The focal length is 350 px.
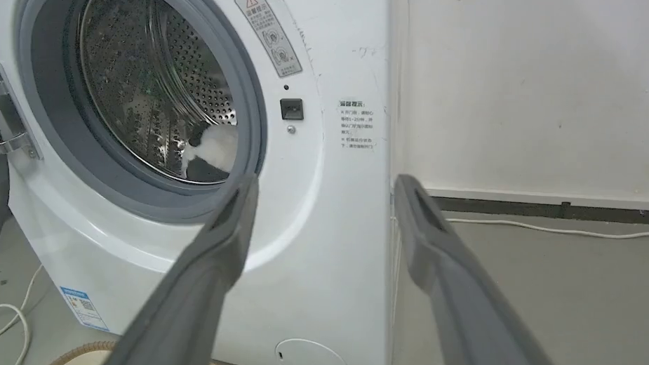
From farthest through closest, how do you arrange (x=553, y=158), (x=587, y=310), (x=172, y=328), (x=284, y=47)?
(x=553, y=158) → (x=587, y=310) → (x=284, y=47) → (x=172, y=328)

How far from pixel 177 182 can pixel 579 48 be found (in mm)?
803

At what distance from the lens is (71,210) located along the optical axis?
0.52 meters

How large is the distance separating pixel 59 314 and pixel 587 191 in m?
1.24

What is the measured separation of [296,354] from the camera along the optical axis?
527mm

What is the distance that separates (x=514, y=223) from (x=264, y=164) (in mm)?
733

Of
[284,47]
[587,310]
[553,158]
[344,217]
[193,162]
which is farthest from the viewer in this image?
[553,158]

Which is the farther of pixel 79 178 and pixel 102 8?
pixel 79 178

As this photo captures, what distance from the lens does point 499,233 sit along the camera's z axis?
0.86 m

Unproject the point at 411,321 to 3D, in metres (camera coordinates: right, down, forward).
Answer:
(0.167, 0.266, 0.678)

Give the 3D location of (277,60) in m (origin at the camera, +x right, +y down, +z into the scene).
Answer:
(-0.045, -0.116, 0.317)

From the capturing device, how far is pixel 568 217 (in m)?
0.85

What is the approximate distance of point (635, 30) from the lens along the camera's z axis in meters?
0.63

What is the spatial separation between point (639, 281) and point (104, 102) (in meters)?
1.05

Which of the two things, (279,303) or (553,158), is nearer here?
(279,303)

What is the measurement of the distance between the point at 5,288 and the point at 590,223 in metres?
1.46

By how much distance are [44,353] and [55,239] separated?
12.04 inches

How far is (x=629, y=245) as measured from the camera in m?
0.78

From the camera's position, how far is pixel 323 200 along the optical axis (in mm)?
360

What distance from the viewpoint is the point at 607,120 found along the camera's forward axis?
724 mm

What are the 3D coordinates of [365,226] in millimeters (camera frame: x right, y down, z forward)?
(42, 45, 364)

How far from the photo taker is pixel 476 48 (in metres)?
0.72

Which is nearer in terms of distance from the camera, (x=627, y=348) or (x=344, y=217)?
(x=344, y=217)
